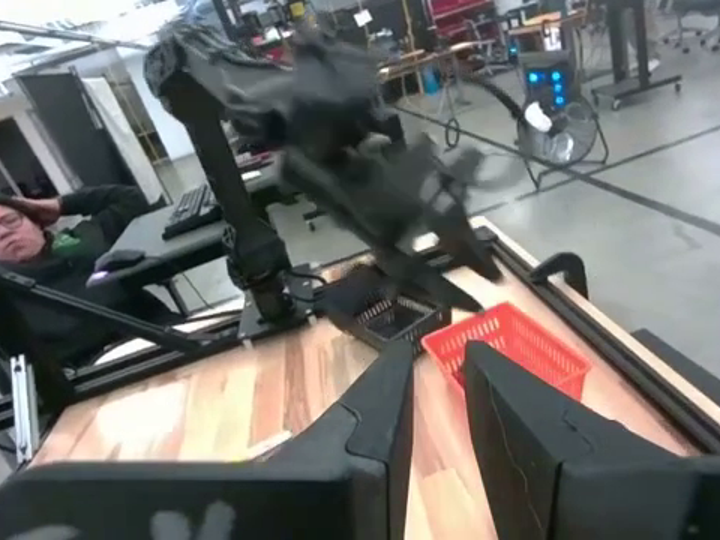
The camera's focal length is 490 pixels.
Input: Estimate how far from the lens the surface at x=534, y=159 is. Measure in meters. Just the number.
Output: 3.51
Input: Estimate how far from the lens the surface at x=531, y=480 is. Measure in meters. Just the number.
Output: 0.07
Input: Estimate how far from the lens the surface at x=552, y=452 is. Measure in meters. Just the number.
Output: 0.06
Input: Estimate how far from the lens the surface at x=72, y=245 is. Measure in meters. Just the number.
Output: 1.47
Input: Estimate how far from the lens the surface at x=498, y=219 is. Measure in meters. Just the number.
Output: 3.04
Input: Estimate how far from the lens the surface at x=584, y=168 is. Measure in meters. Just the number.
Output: 3.31
